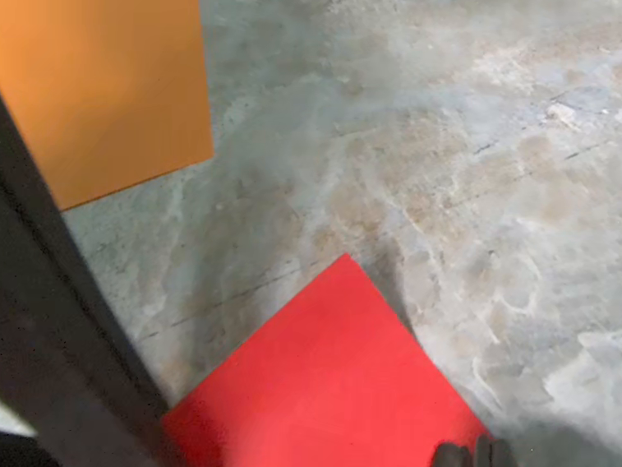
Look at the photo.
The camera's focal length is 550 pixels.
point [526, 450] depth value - 9.6 centimetres
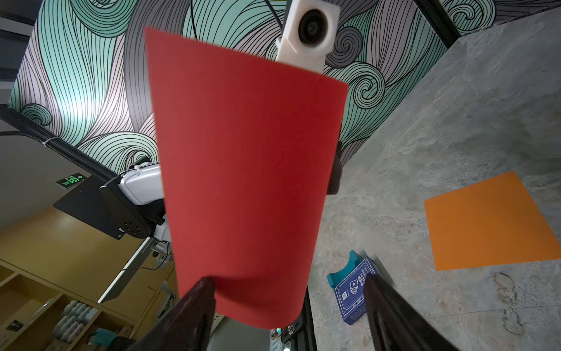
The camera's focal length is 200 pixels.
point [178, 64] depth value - 6.4 centimetres
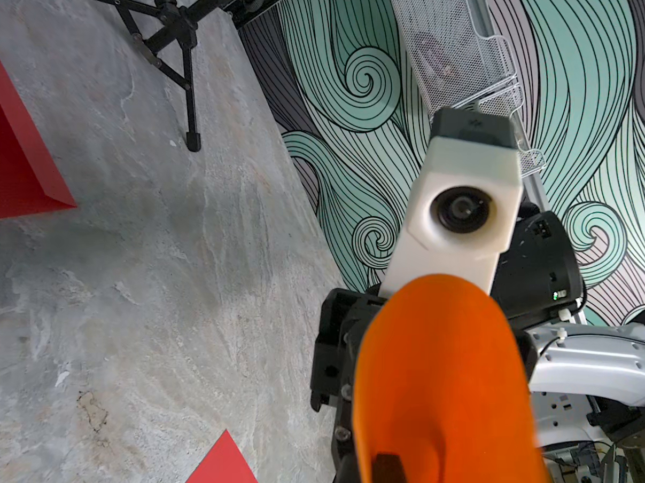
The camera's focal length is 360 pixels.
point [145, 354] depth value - 32.5 centimetres
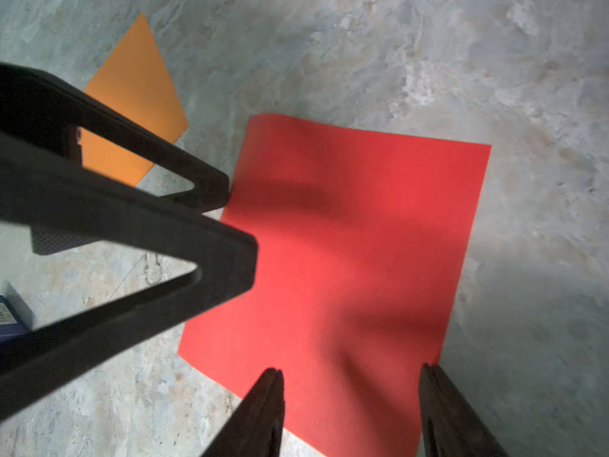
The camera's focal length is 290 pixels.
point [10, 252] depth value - 27.4 centimetres
